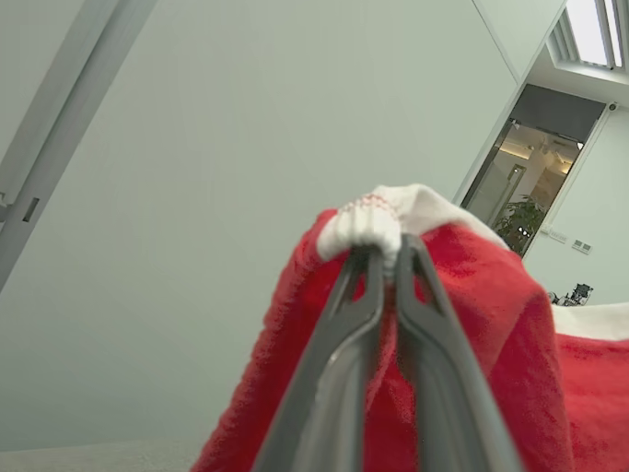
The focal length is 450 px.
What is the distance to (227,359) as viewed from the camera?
0.935 meters

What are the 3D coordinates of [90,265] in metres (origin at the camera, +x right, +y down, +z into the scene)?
(-0.315, 0.042, 0.682)

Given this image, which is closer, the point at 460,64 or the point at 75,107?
the point at 75,107

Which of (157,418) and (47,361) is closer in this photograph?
(47,361)

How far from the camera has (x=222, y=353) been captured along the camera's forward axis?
0.922 metres

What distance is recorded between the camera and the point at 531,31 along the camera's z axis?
113.2 centimetres

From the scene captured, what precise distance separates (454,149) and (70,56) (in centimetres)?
87.2

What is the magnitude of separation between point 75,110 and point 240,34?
9.63 inches

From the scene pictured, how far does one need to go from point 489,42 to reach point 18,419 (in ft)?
3.848

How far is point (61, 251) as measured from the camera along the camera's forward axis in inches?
25.52

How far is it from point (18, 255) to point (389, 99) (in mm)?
676

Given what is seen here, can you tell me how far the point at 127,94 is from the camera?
613 millimetres

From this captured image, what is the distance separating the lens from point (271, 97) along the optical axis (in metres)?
0.743

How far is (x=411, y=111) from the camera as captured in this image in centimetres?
96.5

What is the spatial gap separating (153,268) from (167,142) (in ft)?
0.669

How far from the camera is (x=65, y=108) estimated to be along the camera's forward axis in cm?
57.3

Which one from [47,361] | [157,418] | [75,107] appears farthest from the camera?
[157,418]

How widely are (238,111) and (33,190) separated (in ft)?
0.959

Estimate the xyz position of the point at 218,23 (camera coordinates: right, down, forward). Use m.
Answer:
(-0.132, -0.297, 0.640)

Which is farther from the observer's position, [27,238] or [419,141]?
[419,141]

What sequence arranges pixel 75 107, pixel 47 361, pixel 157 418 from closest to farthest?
1. pixel 75 107
2. pixel 47 361
3. pixel 157 418

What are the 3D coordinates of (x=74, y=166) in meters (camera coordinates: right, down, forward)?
(-0.305, -0.090, 0.612)

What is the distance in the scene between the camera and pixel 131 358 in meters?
0.790
